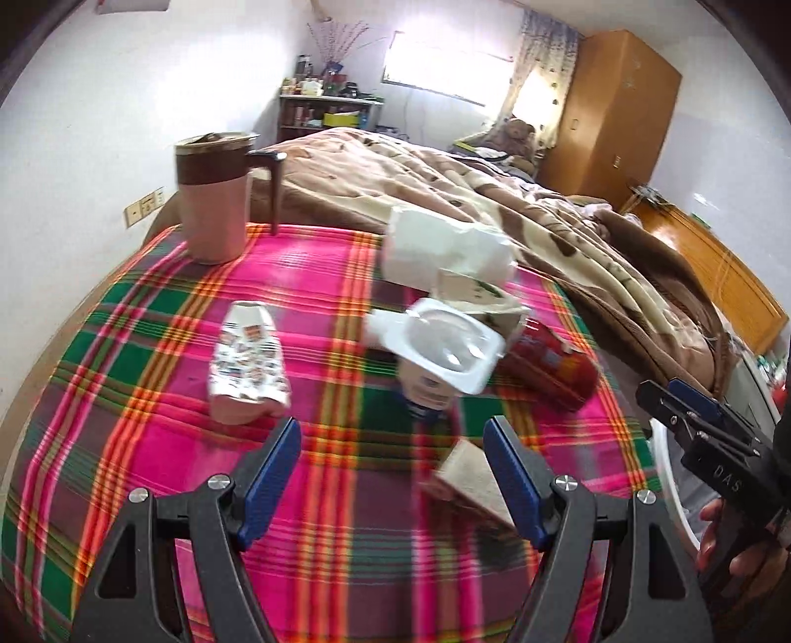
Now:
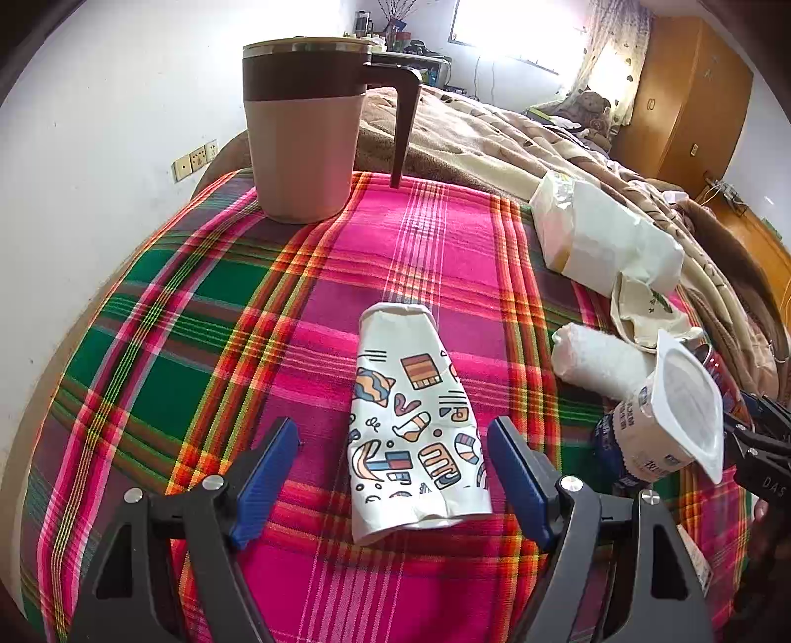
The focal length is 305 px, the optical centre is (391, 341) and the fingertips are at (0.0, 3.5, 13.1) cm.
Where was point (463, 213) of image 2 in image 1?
[325, 247]
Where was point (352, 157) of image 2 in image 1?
[244, 218]
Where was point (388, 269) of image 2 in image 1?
[261, 289]
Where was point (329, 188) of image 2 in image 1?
[231, 240]
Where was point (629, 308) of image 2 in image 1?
[451, 297]
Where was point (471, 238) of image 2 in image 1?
[325, 264]
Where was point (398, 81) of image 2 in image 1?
[265, 166]
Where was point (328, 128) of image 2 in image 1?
[227, 201]
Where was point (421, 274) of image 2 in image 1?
[283, 291]
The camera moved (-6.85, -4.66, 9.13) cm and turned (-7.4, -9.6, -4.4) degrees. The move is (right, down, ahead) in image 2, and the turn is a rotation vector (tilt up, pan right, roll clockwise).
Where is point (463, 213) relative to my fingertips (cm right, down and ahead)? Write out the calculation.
In image 1: (325, 247)
Lens distortion: too large to triangulate
Depth by eye ≈ 23.0 cm
Right of the camera ≈ 6.0 cm
Down from the camera ≈ -10.5 cm
From the fingertips = (right, down, depth) - fingertips = (6.0, -10.5, 23.0) - (0.0, 3.5, 13.1) = (6.0, -14.0, 9.9) cm
Between the fingers? no
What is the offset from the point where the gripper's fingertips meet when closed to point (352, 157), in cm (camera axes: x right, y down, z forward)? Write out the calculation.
In image 1: (244, 218)
Lens distortion: too large to triangulate
Depth by eye ≈ 18.4 cm
Right of the camera ≈ -2.7 cm
Down from the camera ≈ -12.9 cm
From the fingertips = (right, down, depth) - fingertips = (-2.7, -12.9, 18.4) - (0.0, 3.5, 13.1) = (-2.7, -16.4, 5.3) cm
Between the fingers? no
